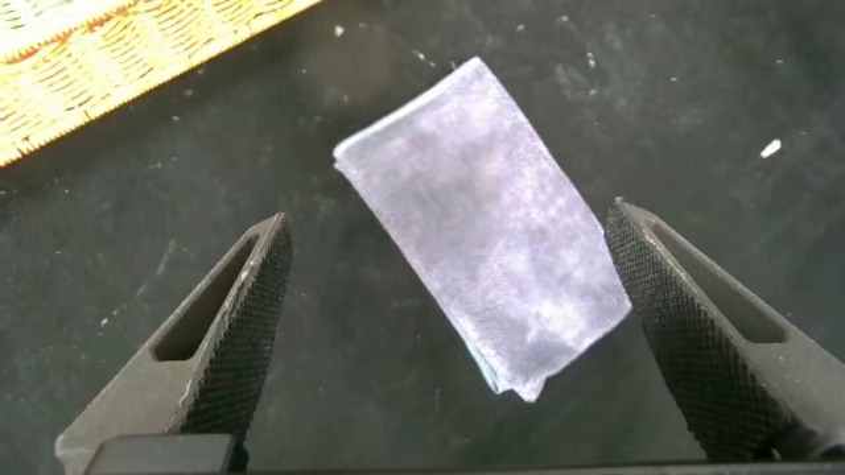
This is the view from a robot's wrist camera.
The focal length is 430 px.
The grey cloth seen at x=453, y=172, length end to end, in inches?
~7.0 in.

